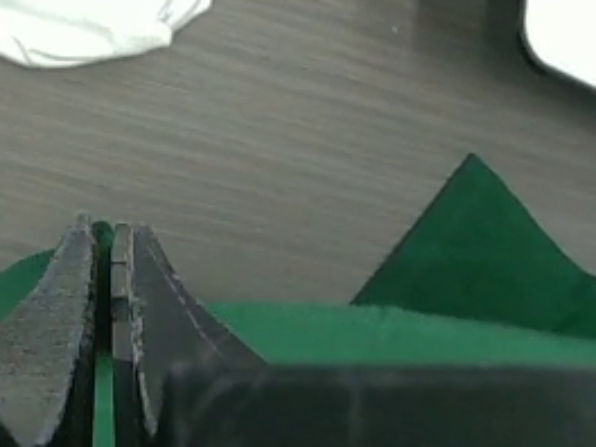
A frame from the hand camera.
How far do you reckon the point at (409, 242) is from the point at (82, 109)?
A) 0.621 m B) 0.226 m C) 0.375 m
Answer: B)
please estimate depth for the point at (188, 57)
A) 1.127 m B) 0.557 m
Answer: B)
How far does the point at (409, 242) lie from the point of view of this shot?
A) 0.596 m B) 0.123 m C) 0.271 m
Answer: A)
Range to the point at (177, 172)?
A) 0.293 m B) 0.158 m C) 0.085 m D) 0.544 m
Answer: D)
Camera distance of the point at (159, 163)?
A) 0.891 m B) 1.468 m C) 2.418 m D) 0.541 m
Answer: D)
